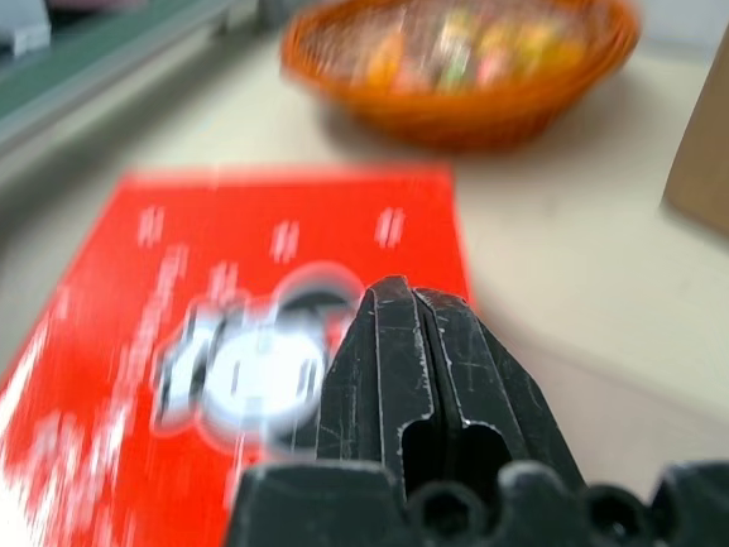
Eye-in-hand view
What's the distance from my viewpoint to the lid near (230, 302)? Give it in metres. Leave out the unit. 0.175
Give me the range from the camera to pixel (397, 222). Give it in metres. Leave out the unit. 0.193
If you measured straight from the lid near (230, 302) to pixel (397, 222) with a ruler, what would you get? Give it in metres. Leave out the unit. 0.069
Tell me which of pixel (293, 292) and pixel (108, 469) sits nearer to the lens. pixel (108, 469)
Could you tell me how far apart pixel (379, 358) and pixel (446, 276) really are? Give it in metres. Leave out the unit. 0.107
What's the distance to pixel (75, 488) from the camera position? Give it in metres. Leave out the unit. 0.138
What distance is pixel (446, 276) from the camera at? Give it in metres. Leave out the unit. 0.172
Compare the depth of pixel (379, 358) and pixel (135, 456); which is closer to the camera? pixel (379, 358)
